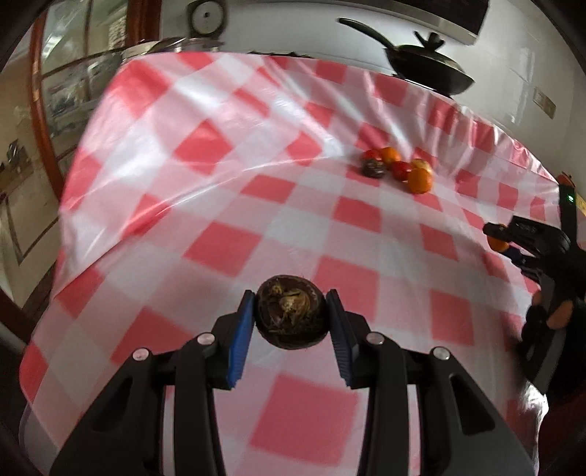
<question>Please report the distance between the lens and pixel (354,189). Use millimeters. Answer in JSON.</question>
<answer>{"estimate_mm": 301}</answer>
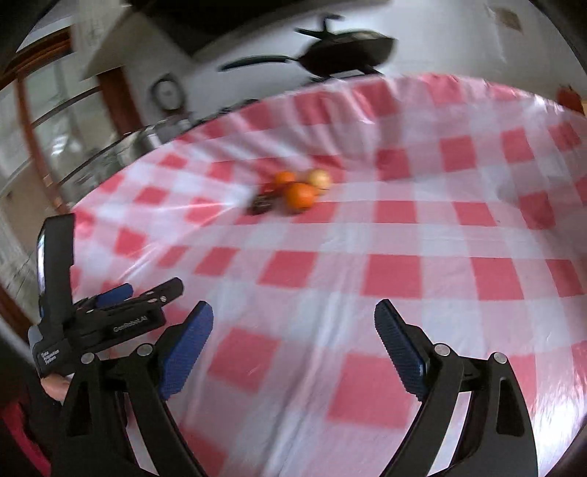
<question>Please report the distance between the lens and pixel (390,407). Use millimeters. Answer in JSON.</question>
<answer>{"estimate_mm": 114}</answer>
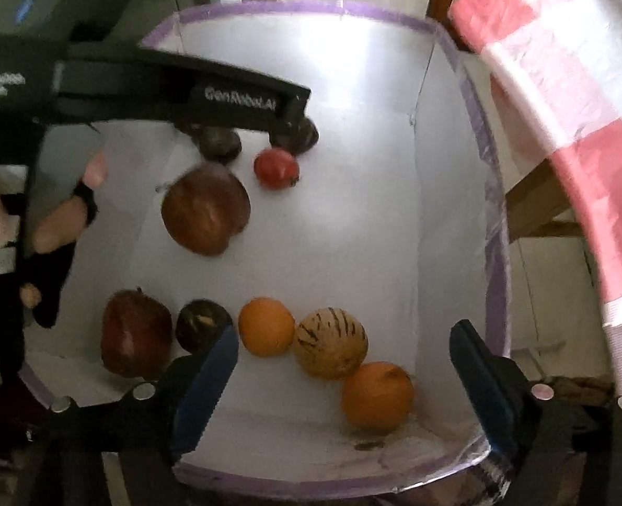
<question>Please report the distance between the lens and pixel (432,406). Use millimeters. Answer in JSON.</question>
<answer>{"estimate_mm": 167}</answer>
